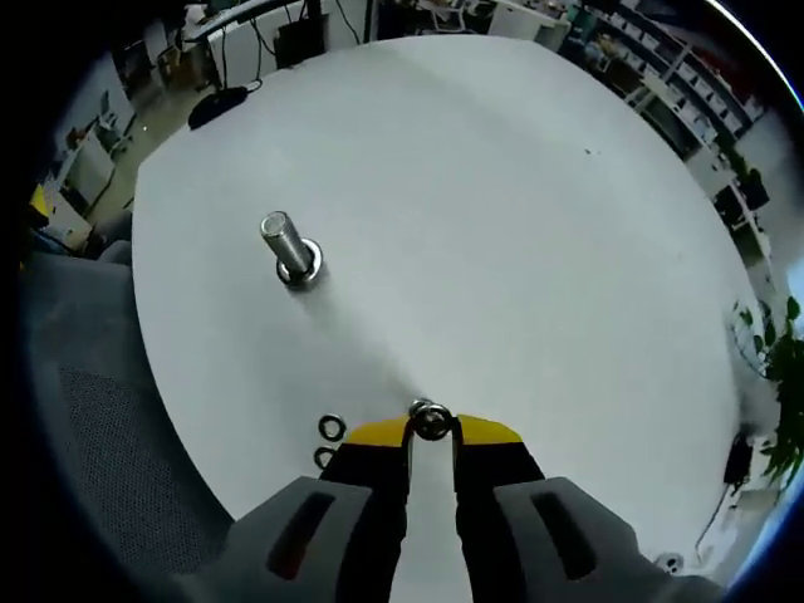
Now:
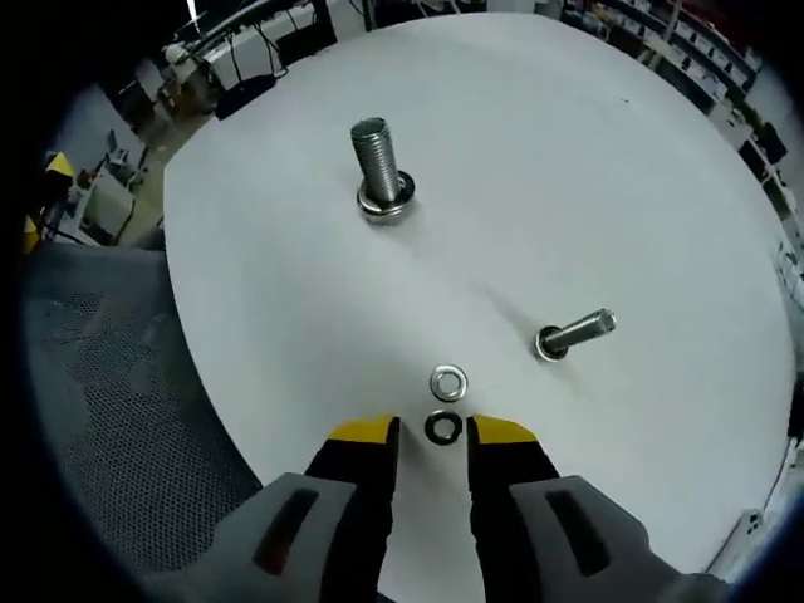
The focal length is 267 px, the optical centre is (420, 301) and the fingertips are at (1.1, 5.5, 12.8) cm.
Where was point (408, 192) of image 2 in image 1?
[315, 268]
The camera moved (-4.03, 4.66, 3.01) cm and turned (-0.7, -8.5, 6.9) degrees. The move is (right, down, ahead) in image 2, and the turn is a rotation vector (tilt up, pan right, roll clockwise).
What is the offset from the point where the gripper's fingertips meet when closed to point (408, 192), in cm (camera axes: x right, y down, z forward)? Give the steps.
Match in image 1: (315, 268)
Lens distortion: small
With the camera's turn undone = (315, 268) rotated by (0.7, 8.5, -6.9) degrees = (355, 276)
Shift in y = 276 - 192 = 84 px
Pixels from centre = 276 - 301 = -25 px
Depth = (focal length * move down - pixels from centre * move ahead) / shift = (267 * 4.66 - (-25) * 3.01) / 84 = (1244.22 - (-75.25)) / 84 = 1319.47 / 84 = 15.7 cm
Right of the camera ~ -0.7 cm
Down from the camera ~ -6.8 cm
From the fingertips = (right, down, depth) - fingertips = (-0.7, -6.8, 15.7) - (1.1, 5.5, 12.8) = (-1.8, -12.3, 2.9) cm
Between the fingers? no
